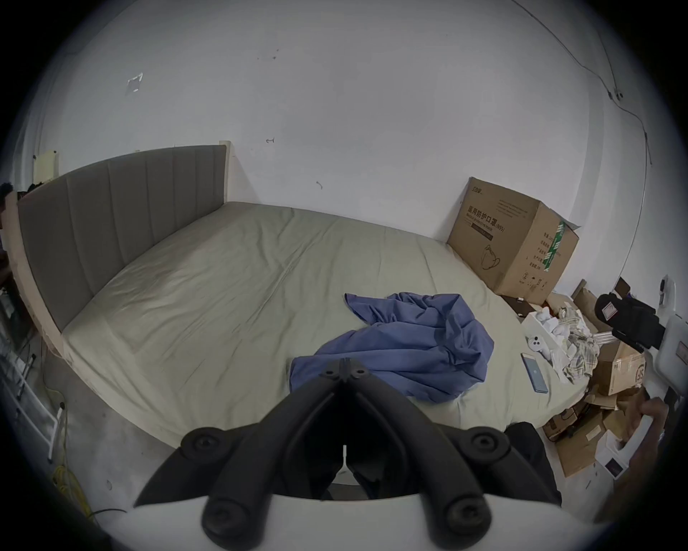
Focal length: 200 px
Q: What is the depth value of pixel 326,158 (inches)? Number only.
A: 40.3
Q: What is the depth value of pixel 431,174 (inches)? Number only.
A: 42.2
Q: What is the depth value of pixel 280,155 (inches)? Number only.
A: 39.2
Q: What is the depth value of pixel 223,249 (inches)? Number only.
A: 23.9
Q: What is the depth value of pixel 357,156 (inches)? Number only.
A: 40.2
Q: What is the depth value of pixel 448,329 (inches)? Number only.
A: 15.8
Q: Tell me how far it is between pixel 430,106 and pixel 448,329. Report lengths in inches. Number only.
A: 47.8
Q: Check whether the distance from the camera to pixel 430,106 is below 60 in. Write 1 for yes and 0 for no.
A: 1
